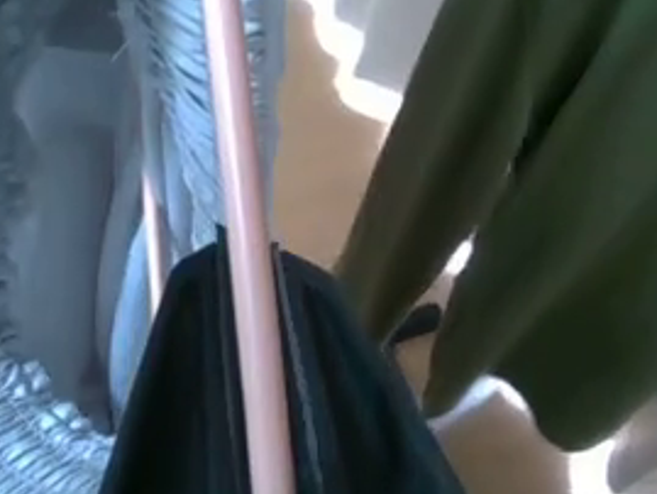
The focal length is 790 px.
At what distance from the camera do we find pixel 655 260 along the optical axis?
581 mm

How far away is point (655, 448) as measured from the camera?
1.001 m

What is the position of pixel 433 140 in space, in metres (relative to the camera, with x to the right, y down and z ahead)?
(0.068, -0.071, 0.567)

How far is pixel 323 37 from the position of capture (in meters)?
1.485

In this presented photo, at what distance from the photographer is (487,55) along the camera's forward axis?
50.6 centimetres

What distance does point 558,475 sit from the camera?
42.19 inches

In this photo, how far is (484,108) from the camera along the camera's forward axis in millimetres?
545

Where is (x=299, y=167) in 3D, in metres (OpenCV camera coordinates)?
(-0.055, -0.130, 1.336)

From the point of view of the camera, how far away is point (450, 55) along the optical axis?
1.701ft

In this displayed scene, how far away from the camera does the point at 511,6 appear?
0.480 metres

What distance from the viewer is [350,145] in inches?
54.10
